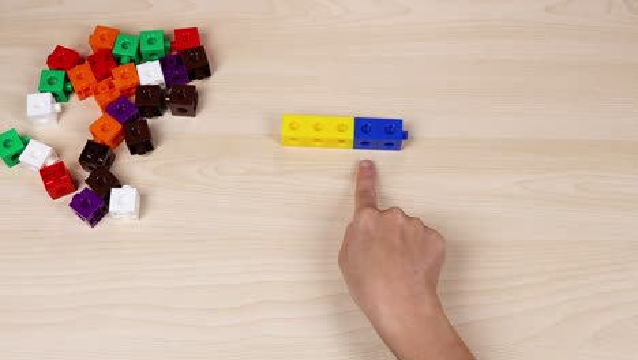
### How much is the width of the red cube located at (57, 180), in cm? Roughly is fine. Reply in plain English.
About 2 centimetres.

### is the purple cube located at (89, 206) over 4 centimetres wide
nope

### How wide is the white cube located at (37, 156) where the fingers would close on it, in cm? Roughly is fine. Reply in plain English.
Somewhere near 2 centimetres.

